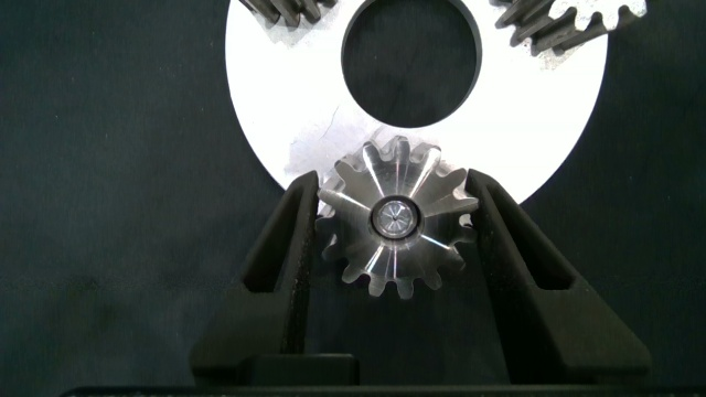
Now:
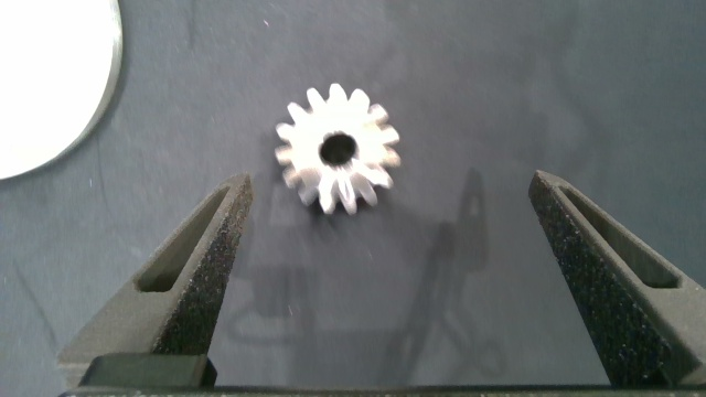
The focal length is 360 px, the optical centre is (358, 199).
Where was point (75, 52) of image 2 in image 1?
[520, 152]
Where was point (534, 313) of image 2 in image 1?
out of view
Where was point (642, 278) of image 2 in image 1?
on the gripper
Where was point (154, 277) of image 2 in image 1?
on the gripper
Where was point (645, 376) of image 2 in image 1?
on the gripper
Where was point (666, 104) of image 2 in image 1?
out of view
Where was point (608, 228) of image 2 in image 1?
on the gripper
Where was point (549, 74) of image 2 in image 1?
out of view
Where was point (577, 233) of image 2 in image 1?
on the gripper
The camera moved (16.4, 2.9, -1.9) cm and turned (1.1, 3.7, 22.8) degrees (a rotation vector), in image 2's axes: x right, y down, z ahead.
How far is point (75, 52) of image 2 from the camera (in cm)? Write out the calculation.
In image 1: (520, 152)
Lens distortion: small
Corrected for the turn = (520, 152) rotated by (-1.1, -3.7, -22.8) degrees = (464, 107)
Disparity in x = 464 - 75 = 389 px
Pixels from centre = 464 - 358 = 106 px
Depth = (focal length * move right - pixels from centre * move ahead) / disparity = (360 * 16.4 - 106 * (-1.9)) / 389 = (5904 - (-201.4)) / 389 = 6105.4 / 389 = 15.7 cm
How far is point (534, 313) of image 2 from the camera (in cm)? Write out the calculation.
In image 1: out of view, so can't triangulate
Depth by eye ≈ 19.6 cm
